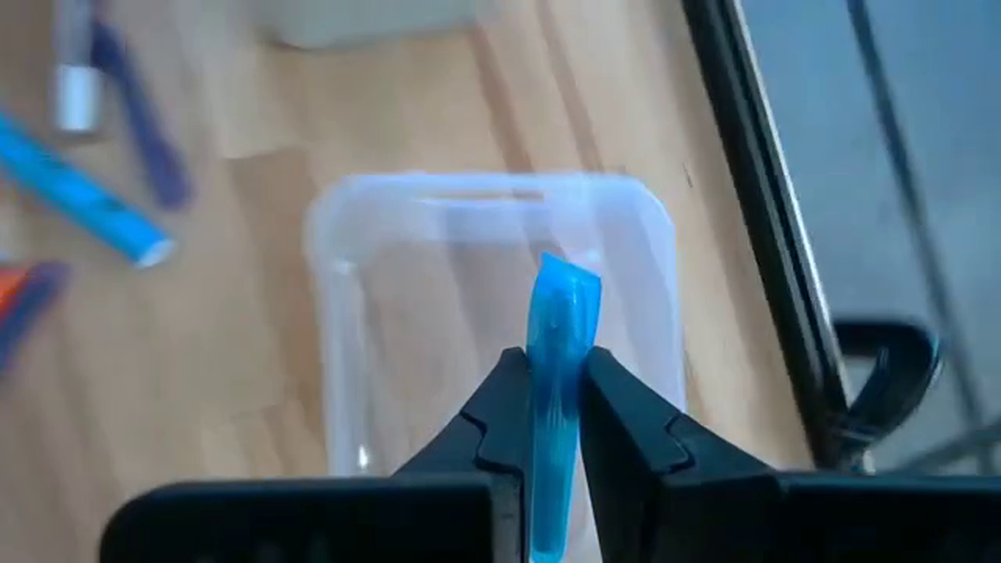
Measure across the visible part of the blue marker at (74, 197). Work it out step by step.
Actual span ≈ 1.7 cm
Edge pixels: (64, 212), (89, 178)
Apparent span = √((89 − 64)² + (212 − 178)²) = 42 px
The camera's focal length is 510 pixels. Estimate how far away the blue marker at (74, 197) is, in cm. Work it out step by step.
Depth = focal length × actual span ÷ apparent span = 510 × 1.7 ÷ 42 = 20.6 cm
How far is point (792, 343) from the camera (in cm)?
30.0
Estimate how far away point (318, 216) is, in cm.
24.4
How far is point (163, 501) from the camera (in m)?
0.035
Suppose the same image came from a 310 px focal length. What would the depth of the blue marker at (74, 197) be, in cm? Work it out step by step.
Depth = focal length × actual span ÷ apparent span = 310 × 1.7 ÷ 42 = 12.5 cm
